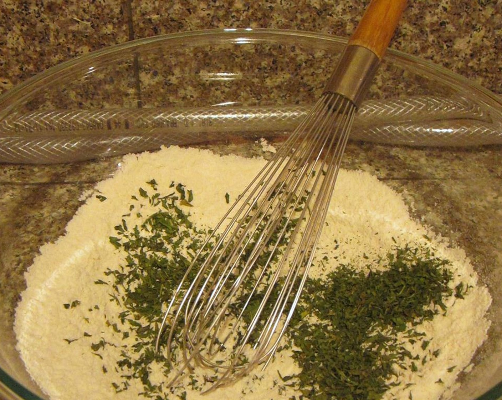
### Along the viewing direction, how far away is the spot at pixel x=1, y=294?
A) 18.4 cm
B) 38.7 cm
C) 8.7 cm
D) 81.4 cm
B

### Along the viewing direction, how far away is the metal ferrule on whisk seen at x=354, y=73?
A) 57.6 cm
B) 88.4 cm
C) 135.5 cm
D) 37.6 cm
D

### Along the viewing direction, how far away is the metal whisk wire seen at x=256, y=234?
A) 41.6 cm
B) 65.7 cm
A

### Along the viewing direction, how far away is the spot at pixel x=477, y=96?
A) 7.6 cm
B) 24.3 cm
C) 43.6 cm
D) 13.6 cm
C

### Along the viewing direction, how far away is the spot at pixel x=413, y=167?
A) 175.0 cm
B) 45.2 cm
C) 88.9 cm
B

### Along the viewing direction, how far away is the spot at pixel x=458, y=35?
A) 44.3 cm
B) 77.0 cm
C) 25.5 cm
A

